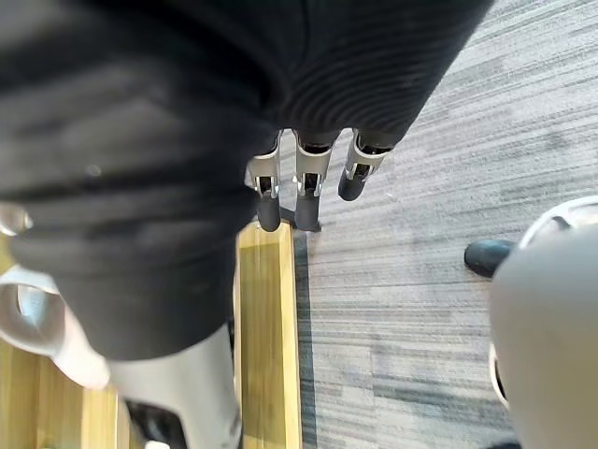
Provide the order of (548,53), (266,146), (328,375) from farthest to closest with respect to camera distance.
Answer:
(328,375), (548,53), (266,146)

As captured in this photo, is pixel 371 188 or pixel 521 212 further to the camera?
pixel 371 188

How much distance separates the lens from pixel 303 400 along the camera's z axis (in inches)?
26.51

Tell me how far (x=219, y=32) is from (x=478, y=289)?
592mm

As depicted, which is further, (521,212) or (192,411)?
(521,212)

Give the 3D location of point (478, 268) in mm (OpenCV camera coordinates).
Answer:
(330, 58, 496)

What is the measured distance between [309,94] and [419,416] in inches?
25.60

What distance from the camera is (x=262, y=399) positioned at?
23.68 inches

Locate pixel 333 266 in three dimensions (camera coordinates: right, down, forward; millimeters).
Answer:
(101, 71, 664)

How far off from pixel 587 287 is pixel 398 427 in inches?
22.52

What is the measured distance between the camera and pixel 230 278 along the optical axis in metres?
0.06

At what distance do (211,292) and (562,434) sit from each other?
173 mm

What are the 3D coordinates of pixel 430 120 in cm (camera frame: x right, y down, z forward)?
(28.3, -23.3, 57.3)

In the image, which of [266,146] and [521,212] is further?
[521,212]

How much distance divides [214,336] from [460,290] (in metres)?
0.57

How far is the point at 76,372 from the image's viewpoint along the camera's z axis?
0.964ft

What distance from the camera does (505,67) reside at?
0.51 metres

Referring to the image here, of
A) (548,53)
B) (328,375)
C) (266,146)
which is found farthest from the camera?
(328,375)

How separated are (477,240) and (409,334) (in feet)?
0.71

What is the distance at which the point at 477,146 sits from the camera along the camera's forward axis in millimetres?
523

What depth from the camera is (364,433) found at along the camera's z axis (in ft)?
1.93

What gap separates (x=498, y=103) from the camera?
0.51m

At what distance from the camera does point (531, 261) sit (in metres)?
0.15
